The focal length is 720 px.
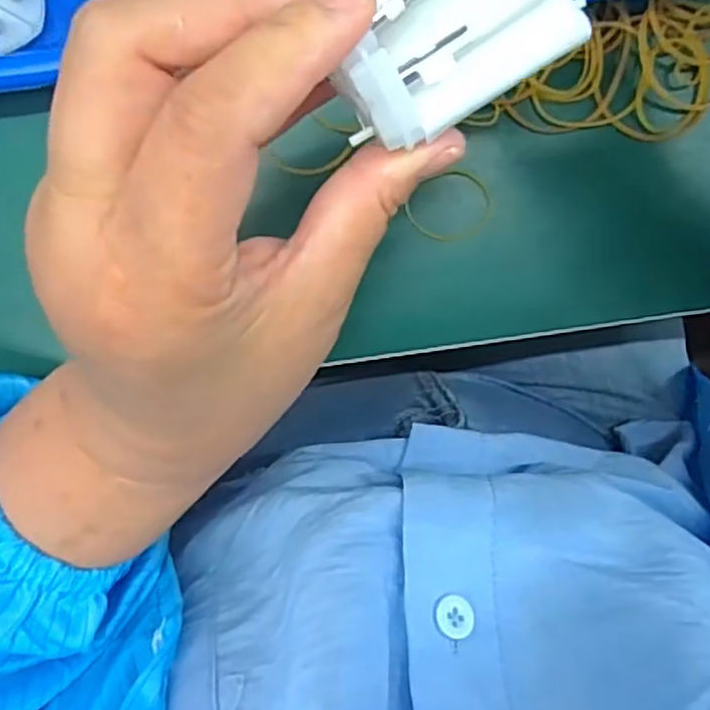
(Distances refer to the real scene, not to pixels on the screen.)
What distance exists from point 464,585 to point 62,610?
12.0 cm

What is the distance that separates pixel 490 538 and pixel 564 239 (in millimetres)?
198

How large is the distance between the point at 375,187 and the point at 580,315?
0.237 metres

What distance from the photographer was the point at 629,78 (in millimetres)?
277

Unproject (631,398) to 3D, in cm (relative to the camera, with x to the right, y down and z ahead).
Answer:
(16.6, 2.5, 42.4)

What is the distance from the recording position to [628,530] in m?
0.247

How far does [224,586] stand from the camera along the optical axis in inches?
10.11

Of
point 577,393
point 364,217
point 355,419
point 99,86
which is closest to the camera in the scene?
point 99,86

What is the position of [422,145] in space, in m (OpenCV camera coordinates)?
(0.016, -0.050, 0.168)

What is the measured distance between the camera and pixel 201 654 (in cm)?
22.4

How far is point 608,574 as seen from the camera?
0.231 m

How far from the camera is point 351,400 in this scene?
0.370 m

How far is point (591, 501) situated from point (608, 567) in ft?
0.086

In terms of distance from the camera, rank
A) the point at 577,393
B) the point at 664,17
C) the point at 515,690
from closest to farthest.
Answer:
the point at 515,690 < the point at 664,17 < the point at 577,393

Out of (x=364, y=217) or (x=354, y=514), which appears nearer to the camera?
(x=364, y=217)

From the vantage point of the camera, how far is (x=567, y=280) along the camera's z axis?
0.380 meters

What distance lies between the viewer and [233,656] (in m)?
0.221

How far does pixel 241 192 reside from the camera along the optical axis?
0.140m

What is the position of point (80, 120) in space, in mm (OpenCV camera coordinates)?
(-54, -46, 141)

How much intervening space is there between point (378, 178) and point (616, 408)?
30.6cm

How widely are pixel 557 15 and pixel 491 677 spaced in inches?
7.07

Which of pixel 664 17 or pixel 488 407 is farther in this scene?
pixel 488 407

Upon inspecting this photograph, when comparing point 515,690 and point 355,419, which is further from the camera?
point 355,419
